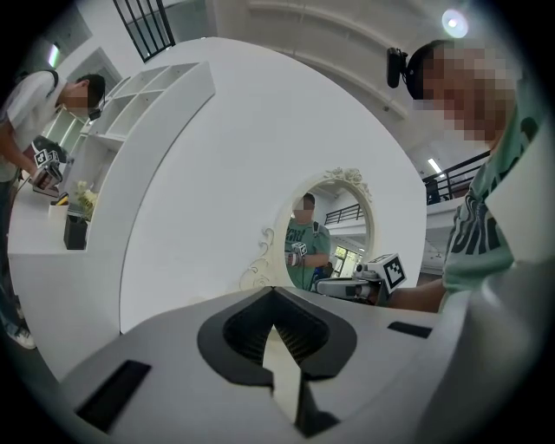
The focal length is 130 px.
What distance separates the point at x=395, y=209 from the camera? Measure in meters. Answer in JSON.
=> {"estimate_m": 0.670}
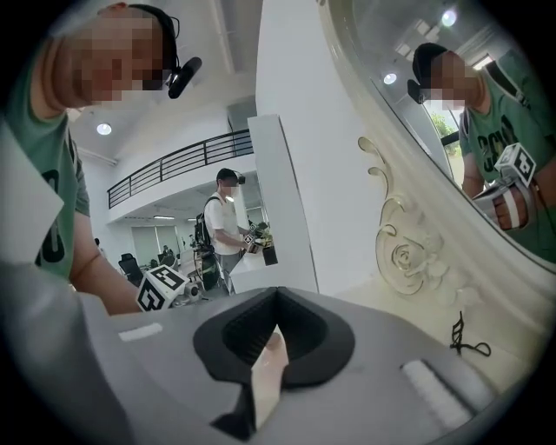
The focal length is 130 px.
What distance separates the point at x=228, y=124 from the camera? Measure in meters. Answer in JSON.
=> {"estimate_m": 3.196}
